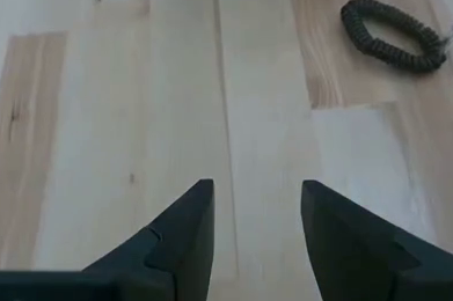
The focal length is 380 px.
Q: Approach-axis distance from fingertips to the black keychain near (393, 34), please. Reply in plain English.
A: Projected onto the approach axis, the distance from the fingertips to the black keychain near (393, 34) comes to 118mm.
Q: right of the claw: the black keychain near (393, 34)?
A: Yep.
Q: How much up or down, in tool terms, separates the jaws' aim from the black keychain near (393, 34)? Reply in plain English.
A: For the arm to point straight at the black keychain near (393, 34), its up/down shift in the gripper's own frame is 32mm up.
